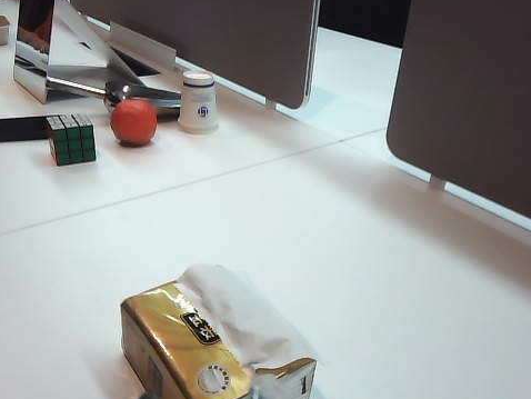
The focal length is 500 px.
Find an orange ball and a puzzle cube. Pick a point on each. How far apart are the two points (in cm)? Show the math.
Orange ball: pixel (133, 118), depth: about 79.8 cm
Puzzle cube: pixel (70, 133), depth: about 73.9 cm
Difference in the image plane: about 8.5 cm
Depth difference = 79.8 - 73.9 = 5.9 cm
Total distance = sqrt(difference in the image plane^2 + depth difference^2) = sqrt(8.5^2 + 5.9^2) = 10.3 cm
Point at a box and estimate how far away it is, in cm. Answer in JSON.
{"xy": [181, 359], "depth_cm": 36.0}
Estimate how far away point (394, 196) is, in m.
0.730
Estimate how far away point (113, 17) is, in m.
1.446
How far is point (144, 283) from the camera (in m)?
0.528
